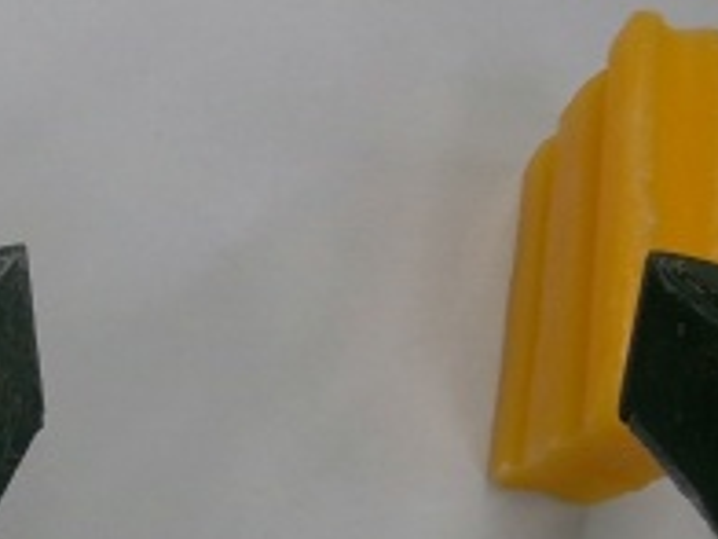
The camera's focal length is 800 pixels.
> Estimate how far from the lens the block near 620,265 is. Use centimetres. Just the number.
17.6
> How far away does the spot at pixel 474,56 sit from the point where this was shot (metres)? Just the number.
0.282
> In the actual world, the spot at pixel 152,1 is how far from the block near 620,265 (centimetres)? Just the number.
18.0
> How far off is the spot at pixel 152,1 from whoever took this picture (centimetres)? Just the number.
26.8
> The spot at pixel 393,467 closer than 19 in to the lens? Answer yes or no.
Yes
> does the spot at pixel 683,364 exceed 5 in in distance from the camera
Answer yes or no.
No
